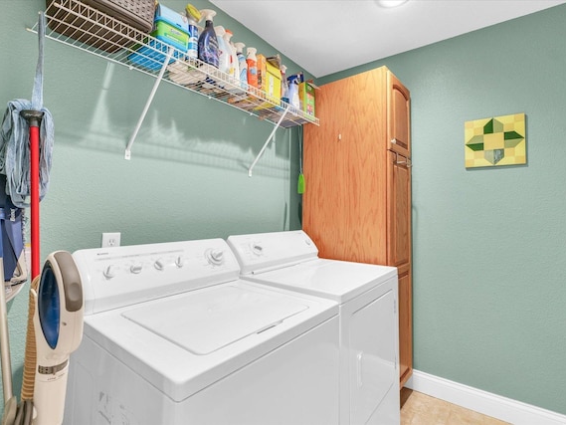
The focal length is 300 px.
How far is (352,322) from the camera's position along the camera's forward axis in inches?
51.6

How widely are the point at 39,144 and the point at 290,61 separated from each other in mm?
2030

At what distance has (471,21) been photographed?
207cm

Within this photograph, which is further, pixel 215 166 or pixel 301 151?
pixel 301 151

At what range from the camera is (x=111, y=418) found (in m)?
0.83

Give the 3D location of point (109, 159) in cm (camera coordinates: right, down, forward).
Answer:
(-79, -24, 136)

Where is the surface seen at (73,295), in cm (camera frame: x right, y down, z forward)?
(-48, 19, 68)

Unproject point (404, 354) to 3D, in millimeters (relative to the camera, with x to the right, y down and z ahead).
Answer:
(876, 1028, 2208)

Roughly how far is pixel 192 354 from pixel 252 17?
2.04 meters

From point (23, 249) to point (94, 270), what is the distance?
0.78ft

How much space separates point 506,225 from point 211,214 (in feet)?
6.33

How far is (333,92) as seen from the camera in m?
2.25

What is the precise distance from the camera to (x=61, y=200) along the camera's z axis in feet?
3.96

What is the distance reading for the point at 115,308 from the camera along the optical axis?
1082mm

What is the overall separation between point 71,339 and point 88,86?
108cm

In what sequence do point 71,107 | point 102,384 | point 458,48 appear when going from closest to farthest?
point 102,384
point 71,107
point 458,48

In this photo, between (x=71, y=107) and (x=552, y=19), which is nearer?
(x=71, y=107)

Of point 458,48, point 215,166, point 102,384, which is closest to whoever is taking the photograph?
point 102,384

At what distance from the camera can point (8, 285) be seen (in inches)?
39.0

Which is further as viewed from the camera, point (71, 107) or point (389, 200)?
point (389, 200)

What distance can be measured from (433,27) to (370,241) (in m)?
1.55

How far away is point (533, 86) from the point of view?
1983 millimetres

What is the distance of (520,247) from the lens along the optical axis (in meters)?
1.99
